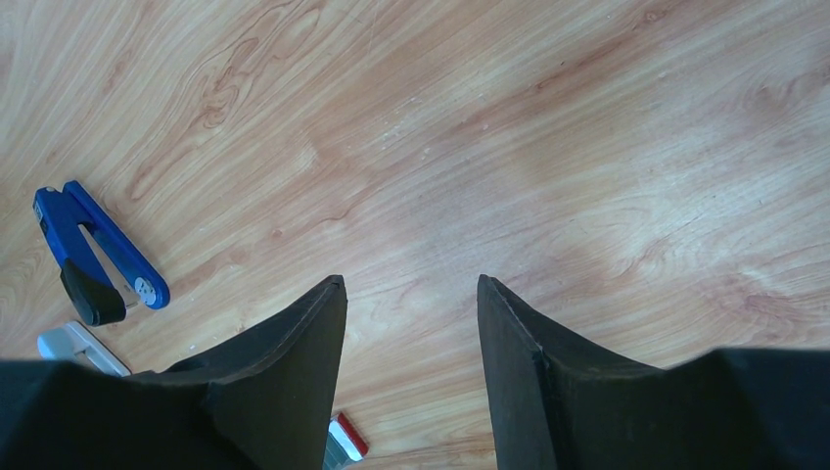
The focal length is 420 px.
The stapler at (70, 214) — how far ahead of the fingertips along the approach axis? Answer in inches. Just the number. 6.8
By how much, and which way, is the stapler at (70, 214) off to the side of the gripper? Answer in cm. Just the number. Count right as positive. -30.6
